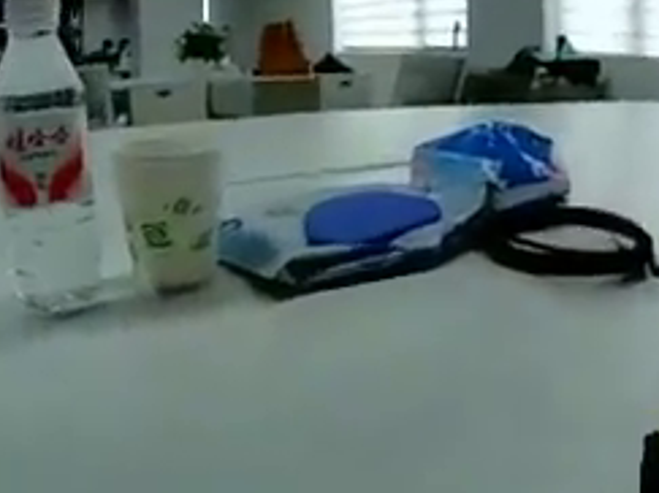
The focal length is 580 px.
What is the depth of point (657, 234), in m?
0.417
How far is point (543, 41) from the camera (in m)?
3.095
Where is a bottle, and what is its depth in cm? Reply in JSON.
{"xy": [39, 112], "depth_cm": 26.8}
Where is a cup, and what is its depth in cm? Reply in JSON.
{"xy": [169, 177], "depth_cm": 31.0}
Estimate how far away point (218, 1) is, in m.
6.315
